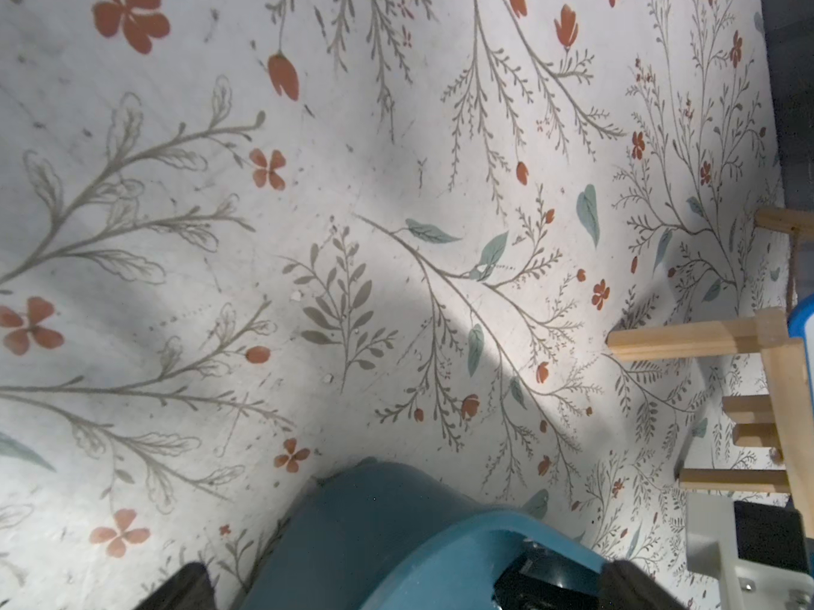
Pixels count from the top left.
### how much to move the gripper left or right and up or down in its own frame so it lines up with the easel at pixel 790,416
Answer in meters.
It's 0.200 m right and 0.033 m down in the gripper's frame.

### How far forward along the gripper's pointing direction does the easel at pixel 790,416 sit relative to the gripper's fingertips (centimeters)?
10.9 cm or so.

